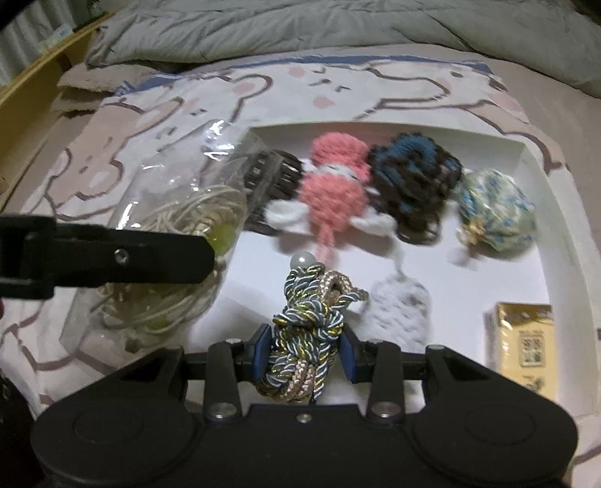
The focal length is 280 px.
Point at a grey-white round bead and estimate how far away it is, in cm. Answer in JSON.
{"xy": [301, 259], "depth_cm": 16.1}
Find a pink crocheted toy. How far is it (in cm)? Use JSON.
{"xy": [332, 199], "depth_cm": 21.0}
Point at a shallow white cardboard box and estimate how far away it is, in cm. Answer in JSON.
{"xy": [547, 273], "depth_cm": 18.3}
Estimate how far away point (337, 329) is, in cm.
12.9
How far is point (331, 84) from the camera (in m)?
0.404
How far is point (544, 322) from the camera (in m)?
0.143
